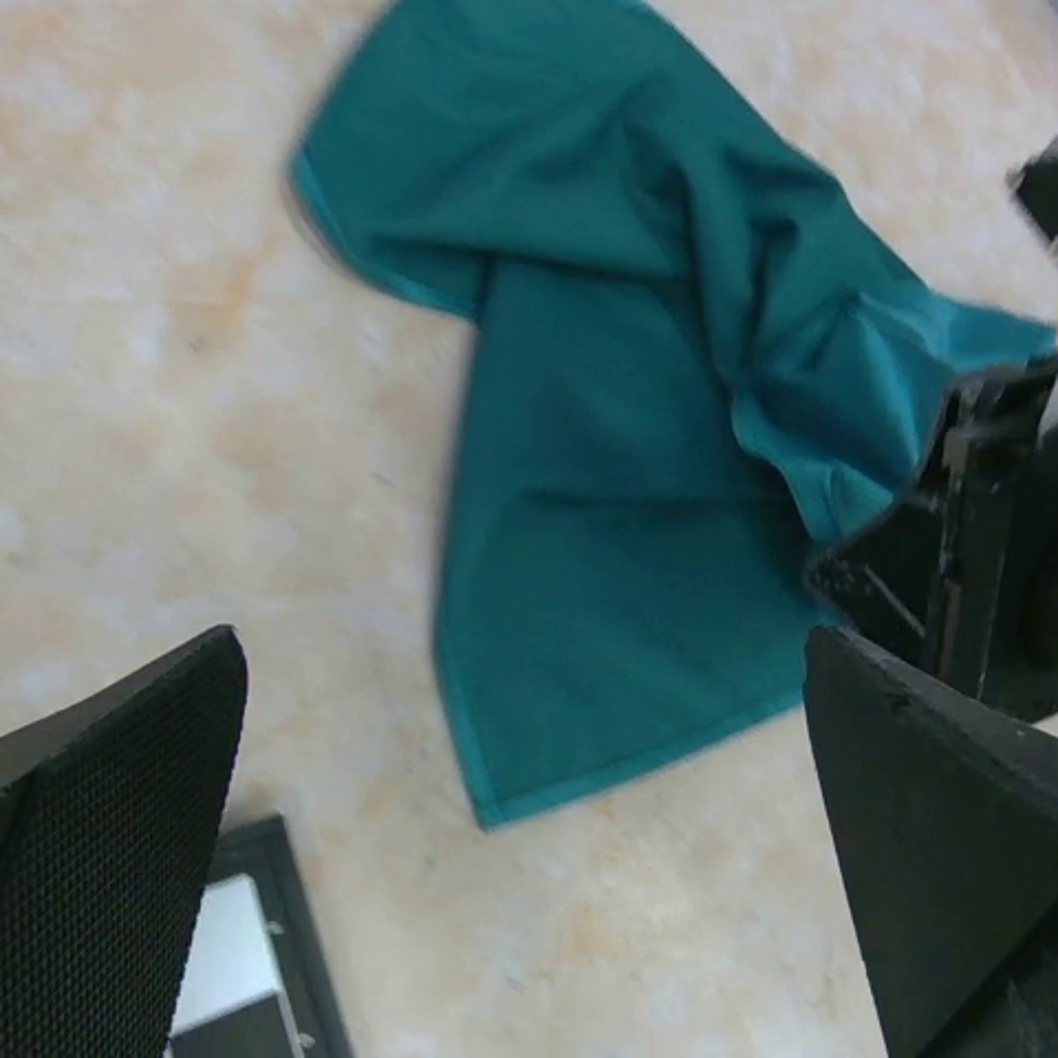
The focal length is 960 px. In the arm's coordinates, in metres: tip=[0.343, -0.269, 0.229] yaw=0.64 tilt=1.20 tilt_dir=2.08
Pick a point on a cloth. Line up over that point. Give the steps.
Cloth: at (552, 186)
Spot straight below the gripper: (343, 752)
Error right in the picture ~ 0.066 m
Error up in the picture ~ 0.225 m
Picture right, in the arm's axes = (cos(yaw), sin(yaw)) = (cos(0.64), sin(0.64)) = (0.802, 0.597)
Picture up, in the arm's axes = (-sin(yaw), cos(yaw)) = (-0.597, 0.802)
Move = error right * picture right + error up * picture up = 0.066 * (0.802, 0.597) + 0.225 * (-0.597, 0.802) = (-0.081, 0.220) m
New position = tip + move = (0.343, -0.269) + (-0.081, 0.220) = (0.262, -0.049) m
Length of the move = sqrt((-0.081)**2 + 0.220**2) = 0.234 m
Lined up before the move (within 0.02 m)? 0.234 >= 0.02, so no
